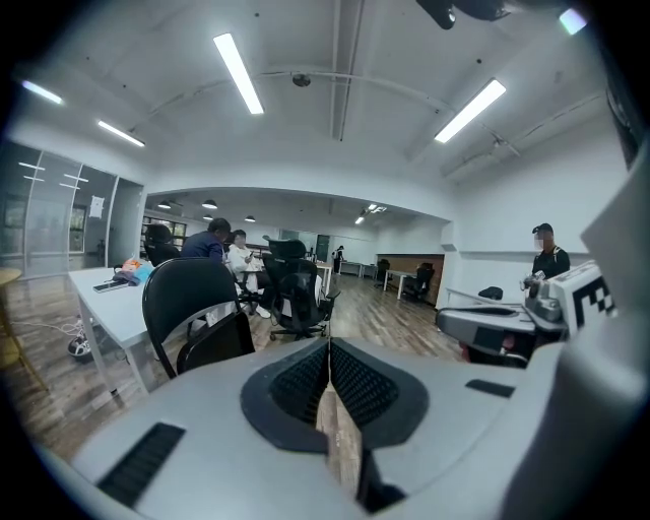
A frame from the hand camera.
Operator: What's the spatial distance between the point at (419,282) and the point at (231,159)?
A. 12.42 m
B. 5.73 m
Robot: B
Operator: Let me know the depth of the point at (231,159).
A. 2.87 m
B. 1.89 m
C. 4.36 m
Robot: A
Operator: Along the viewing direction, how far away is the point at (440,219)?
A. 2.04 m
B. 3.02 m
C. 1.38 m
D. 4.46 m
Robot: B
